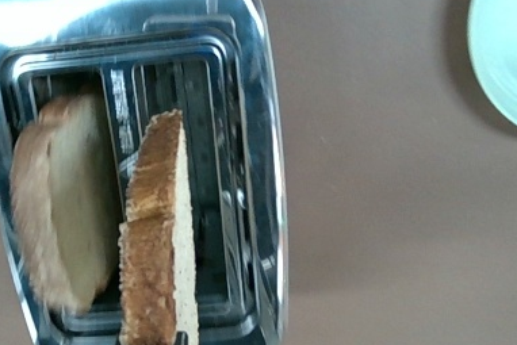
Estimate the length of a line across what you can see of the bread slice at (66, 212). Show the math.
Physical size: about 10.6 cm
Endpoints: (52, 100), (79, 312)
Size in the image = sqrt((79 - 52)^2 + (312 - 100)^2) = 214 px
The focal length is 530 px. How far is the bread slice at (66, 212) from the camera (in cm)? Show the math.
Depth = focal length * physical size / size in the image = 530 * 10.6 / 214 = 26.3 cm
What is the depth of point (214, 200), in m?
0.282
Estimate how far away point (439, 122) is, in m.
0.438
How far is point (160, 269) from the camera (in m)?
0.145
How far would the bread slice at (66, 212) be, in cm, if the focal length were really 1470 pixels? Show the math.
Depth = focal length * physical size / size in the image = 1470 * 10.6 / 214 = 72.8 cm
